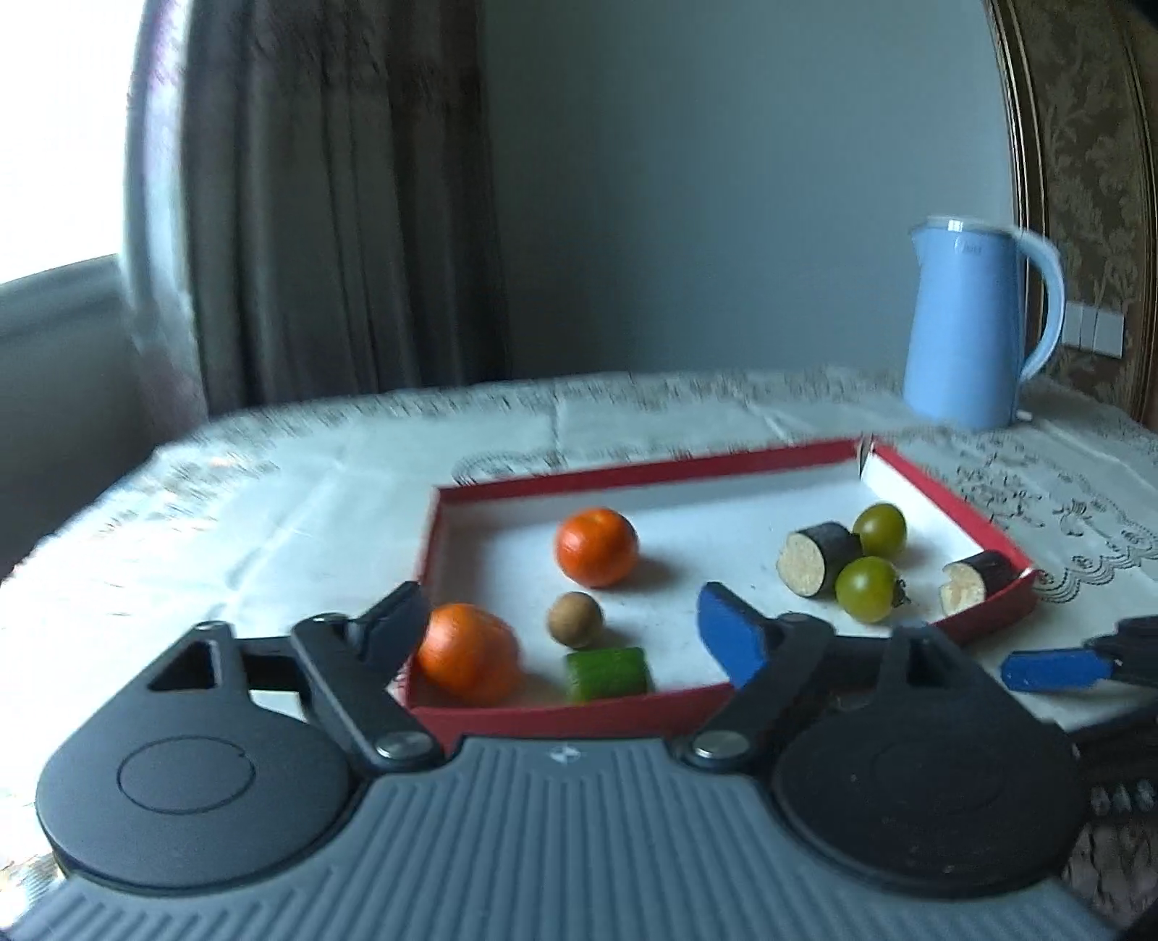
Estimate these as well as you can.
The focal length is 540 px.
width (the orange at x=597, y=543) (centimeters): 4.4
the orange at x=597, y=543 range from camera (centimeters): 27.4
